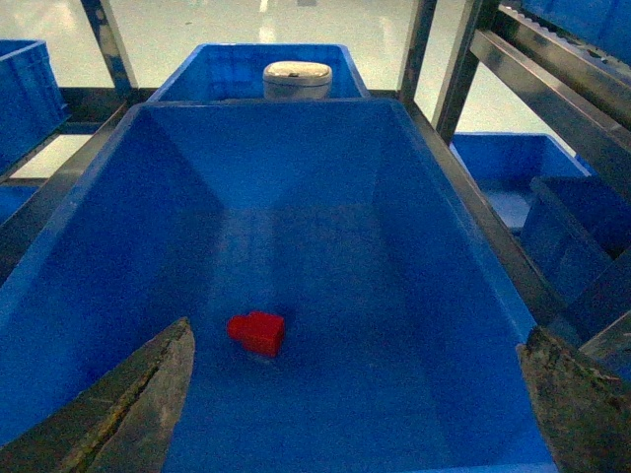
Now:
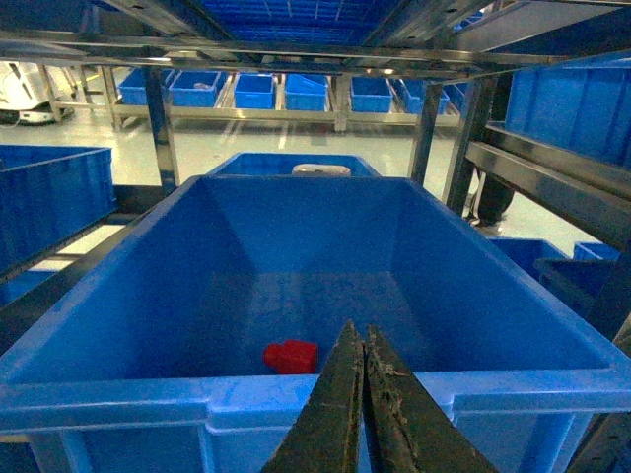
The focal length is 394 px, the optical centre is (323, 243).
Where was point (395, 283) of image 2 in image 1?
[376, 219]
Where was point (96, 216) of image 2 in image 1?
[46, 129]
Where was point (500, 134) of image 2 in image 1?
[513, 21]
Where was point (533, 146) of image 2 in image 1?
[548, 44]
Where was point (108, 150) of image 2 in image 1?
[41, 43]
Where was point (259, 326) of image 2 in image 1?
[226, 282]
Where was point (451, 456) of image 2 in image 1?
on the gripper
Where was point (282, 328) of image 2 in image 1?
[250, 284]
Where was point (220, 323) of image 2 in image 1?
[185, 280]
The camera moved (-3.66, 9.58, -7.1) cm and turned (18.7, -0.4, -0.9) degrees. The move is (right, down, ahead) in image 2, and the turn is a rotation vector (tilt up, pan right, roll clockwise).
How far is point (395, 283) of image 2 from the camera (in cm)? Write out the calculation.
Same point in image 1: (376, 219)
Lens distortion: small
Without the rotation = (376, 219) rotated by (-18.7, 0.4, 0.9) degrees = (380, 351)
Shift in y = 351 - 283 = 68 px
Pixels from centre = 351 - 243 = 108 px
Depth = (focal length * move down - pixels from centre * move ahead) / shift = (394 * 9.58 - 108 * (-7.1)) / 68 = (3774.52 - (-766.8)) / 68 = 4541.32 / 68 = 66.8 cm
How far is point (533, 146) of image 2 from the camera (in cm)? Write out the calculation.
Same point in image 1: (548, 44)
Lens distortion: small
Without the rotation = (548, 44) rotated by (-18.7, 0.4, 0.9) degrees = (531, 190)
Shift in y = 190 - 146 = 44 px
Pixels from centre = 190 - 243 = -53 px
Depth = (focal length * move down - pixels from centre * move ahead) / shift = (394 * 9.58 - (-53) * (-7.1)) / 44 = (3774.52 - 376.3) / 44 = 3398.22 / 44 = 77.2 cm
